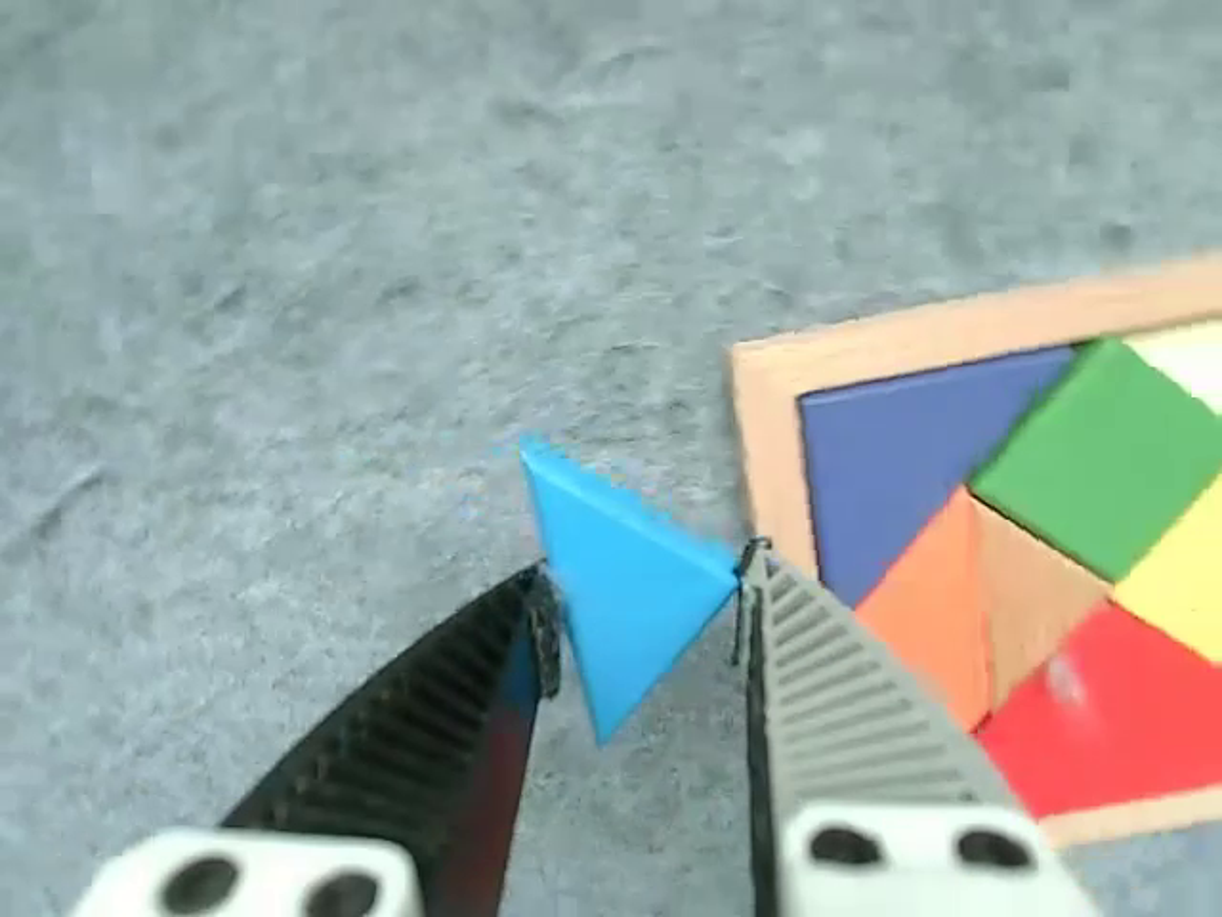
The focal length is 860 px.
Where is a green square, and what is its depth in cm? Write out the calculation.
Pixel: (1117, 449)
Endpoints: (1041, 538), (1174, 383)
Size in the image = sqrt((1174 - 1041)^2 + (538 - 383)^2) = 204 px
Actual size: about 3.5 cm
Distance from the camera = focal length * actual size / size in the image = 860 * 3.5 / 204 = 14.8 cm
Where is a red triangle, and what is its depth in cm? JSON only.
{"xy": [1114, 721], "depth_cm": 17.1}
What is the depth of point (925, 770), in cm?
8.4
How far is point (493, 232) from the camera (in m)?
0.154
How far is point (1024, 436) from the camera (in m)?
0.153
